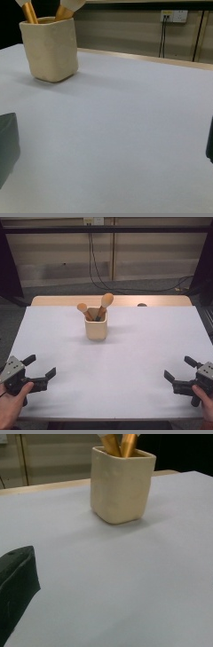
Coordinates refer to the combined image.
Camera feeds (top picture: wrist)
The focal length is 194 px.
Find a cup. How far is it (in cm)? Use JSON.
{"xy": [50, 49], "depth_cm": 33.3}
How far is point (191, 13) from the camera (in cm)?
125.1
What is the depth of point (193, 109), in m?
0.269
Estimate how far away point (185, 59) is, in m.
1.409
